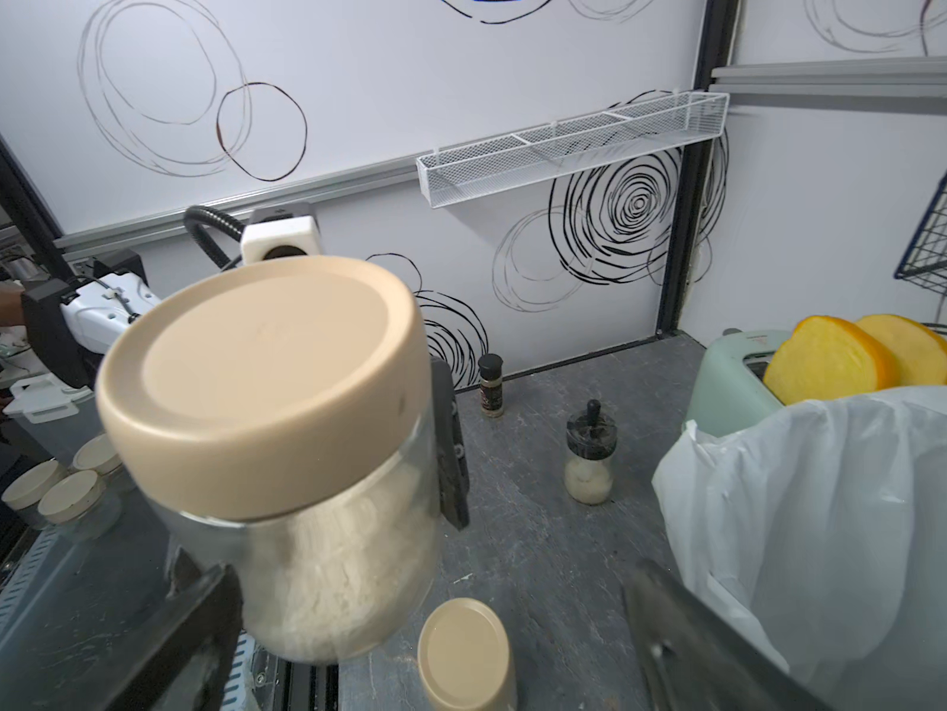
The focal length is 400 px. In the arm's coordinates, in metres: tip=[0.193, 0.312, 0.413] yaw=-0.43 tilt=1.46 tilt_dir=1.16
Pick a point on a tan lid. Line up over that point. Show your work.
Tan lid: at (262, 388)
Where the gripper would land: below the image
Gap right in the image ≈ -0.031 m
Gap up in the image ≈ 0.014 m
Image right, in the arm's axes = (cos(yaw), sin(yaw)) = (cos(-0.43), sin(-0.43)) = (0.909, -0.417)
Image up, in the arm's axes = (-sin(yaw), cos(yaw)) = (0.417, 0.909)
Move = gap right × image right + gap up × image up = -0.031 × (0.909, -0.417) + 0.014 × (0.417, 0.909) = (-0.022, 0.026) m
New position = tip + move = (0.193, 0.312) + (-0.022, 0.026) = (0.171, 0.338) m
Distance to move = √((-0.022)² + 0.026²) = 0.034 m
Lined up already (within 0.02 m)? 0.034 ≥ 0.02, so no
